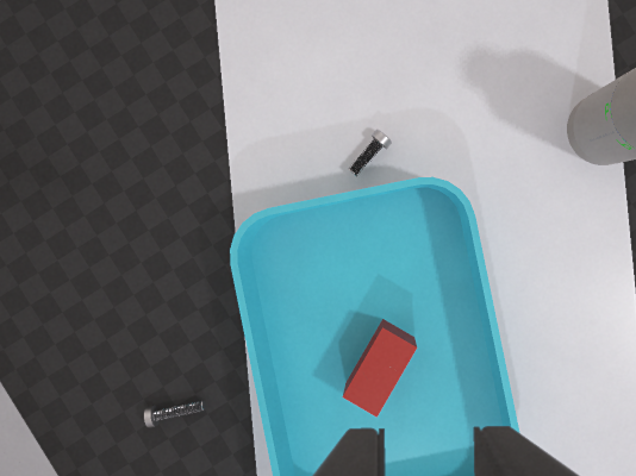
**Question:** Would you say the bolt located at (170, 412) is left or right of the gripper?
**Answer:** Easy: left.

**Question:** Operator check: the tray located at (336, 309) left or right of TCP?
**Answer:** Left, as far as I can tell.

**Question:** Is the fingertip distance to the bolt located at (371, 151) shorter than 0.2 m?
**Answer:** No.

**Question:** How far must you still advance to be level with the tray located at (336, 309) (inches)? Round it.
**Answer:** 12 in ahead.

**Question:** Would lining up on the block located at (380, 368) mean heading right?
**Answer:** No.

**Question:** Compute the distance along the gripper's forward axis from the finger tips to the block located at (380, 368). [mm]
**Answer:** 263 mm along the approach axis.

